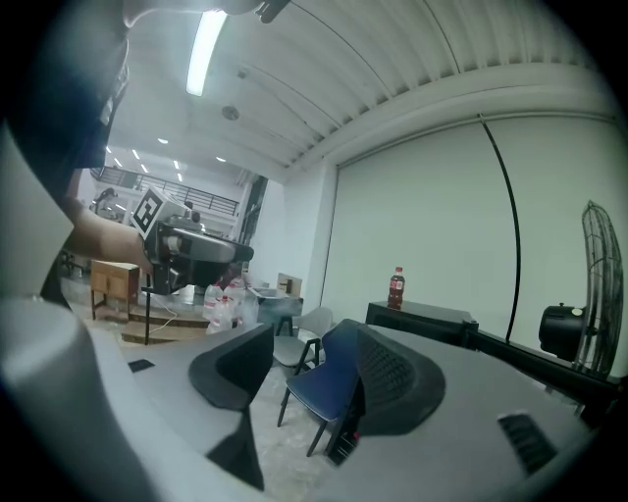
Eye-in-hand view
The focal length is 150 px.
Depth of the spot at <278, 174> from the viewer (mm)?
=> The spot at <278, 174> sits about 2398 mm away.
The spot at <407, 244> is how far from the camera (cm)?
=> Roughly 107.3 cm.
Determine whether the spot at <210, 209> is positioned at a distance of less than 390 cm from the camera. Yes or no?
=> No
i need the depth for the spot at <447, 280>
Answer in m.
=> Approximately 0.804 m.
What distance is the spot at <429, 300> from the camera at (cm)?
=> It's roughly 87.8 cm from the lens.
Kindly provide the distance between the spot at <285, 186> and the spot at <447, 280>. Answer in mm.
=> About 2689 mm apart.
